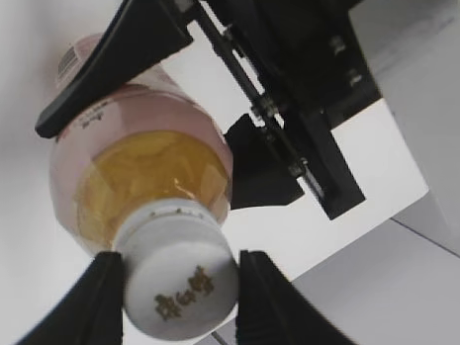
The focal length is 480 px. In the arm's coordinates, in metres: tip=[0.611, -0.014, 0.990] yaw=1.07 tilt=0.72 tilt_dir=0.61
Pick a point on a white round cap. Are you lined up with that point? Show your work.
White round cap: pixel (181, 285)
Going straight down, the gripper lands at: (182, 292)
Gap right in the image ≈ -0.003 m
Gap up in the image ≈ 0.009 m
Image right, in the arm's axes = (cos(yaw), sin(yaw)) = (cos(1.07), sin(1.07)) = (0.480, 0.877)
Image up, in the arm's axes = (-sin(yaw), cos(yaw)) = (-0.877, 0.480)
Move = gap right · image right + gap up · image up = -0.003 · (0.480, 0.877) + 0.009 · (-0.877, 0.480) = (-0.009, 0.002) m
Goal = tip + move = (0.611, -0.014) + (-0.009, 0.002) = (0.602, -0.012) m
Length of the move = √((-0.009)² + 0.002²) = 0.009 m
Lined up (within 0.02 m)? 0.009 < 0.02, so yes
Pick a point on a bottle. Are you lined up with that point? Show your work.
Bottle: pixel (141, 163)
Going straight down, the gripper lands at: (182, 292)
Gap right in the image ≈ 0.014 m (measured in the arm's xy plane; from this camera angle, the point appears left of the landing spot)
Gap up in the image ≈ 0.012 m
Image right, in the arm's axes = (cos(yaw), sin(yaw)) = (cos(1.07), sin(1.07)) = (0.480, 0.877)
Image up, in the arm's axes = (-sin(yaw), cos(yaw)) = (-0.877, 0.480)
Move = gap right · image right + gap up · image up = 0.014 · (0.480, 0.877) + 0.012 · (-0.877, 0.480) = (-0.004, 0.018) m
Goal = tip + move = (0.611, -0.014) + (-0.004, 0.018) = (0.607, 0.004) m
Length of the move = √((-0.004)² + 0.018²) = 0.018 m
Lined up (within 0.02 m)? 0.018 < 0.02, so yes
